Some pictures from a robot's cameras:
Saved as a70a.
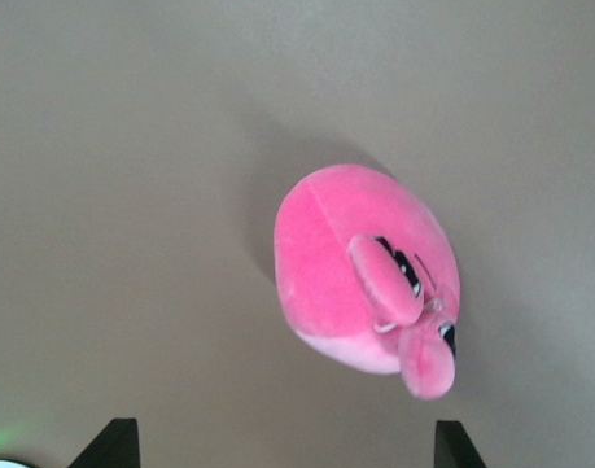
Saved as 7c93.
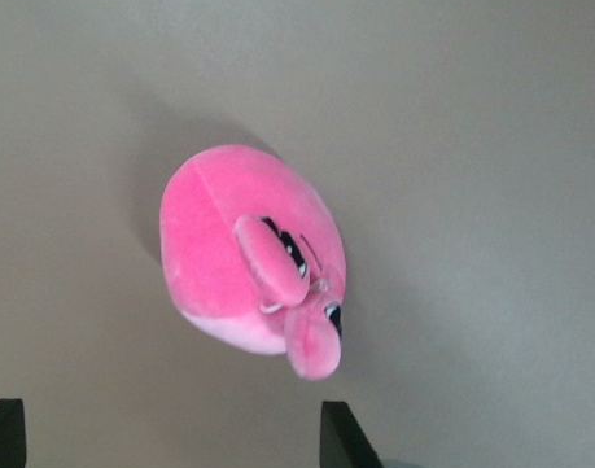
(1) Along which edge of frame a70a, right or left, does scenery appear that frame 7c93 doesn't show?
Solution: Left
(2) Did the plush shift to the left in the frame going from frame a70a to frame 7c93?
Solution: Yes
